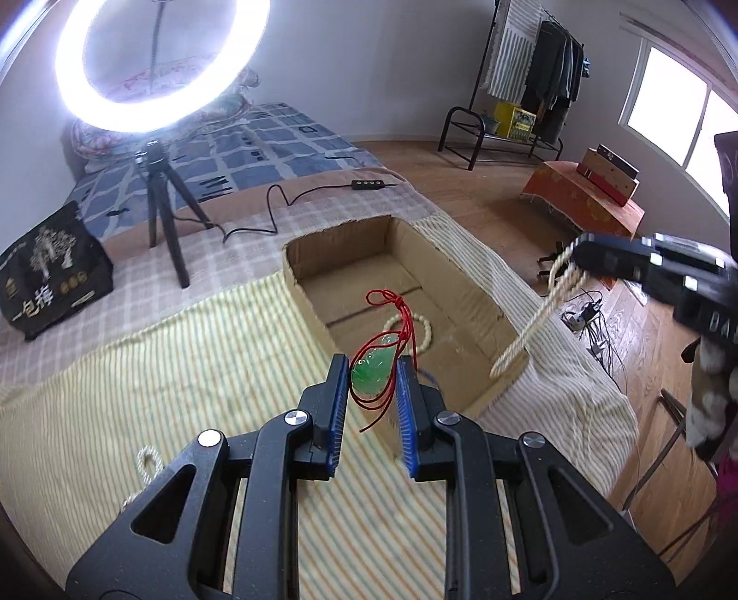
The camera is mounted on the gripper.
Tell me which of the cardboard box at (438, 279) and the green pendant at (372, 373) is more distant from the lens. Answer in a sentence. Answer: Between the green pendant at (372, 373) and the cardboard box at (438, 279), the one that lies farther from the camera is the cardboard box.
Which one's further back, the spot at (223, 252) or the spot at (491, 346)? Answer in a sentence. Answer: Between the spot at (223, 252) and the spot at (491, 346), the one lying at greater depth is the spot at (223, 252).
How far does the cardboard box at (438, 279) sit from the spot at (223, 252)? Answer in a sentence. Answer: Taking depth into account, the spot at (223, 252) and the cardboard box at (438, 279) are 0.308 m apart.
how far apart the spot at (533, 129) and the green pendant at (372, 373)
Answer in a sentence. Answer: Going straight from the spot at (533, 129) to the green pendant at (372, 373) covers 2.638 m.
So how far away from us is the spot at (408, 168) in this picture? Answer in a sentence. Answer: The image puts the spot at (408, 168) at a depth of 1.502 m.
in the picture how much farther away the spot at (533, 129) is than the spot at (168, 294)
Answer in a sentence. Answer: In this image, the spot at (533, 129) is behind the spot at (168, 294) by roughly 1.536 m.
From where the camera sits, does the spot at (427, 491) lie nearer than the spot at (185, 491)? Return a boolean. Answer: false
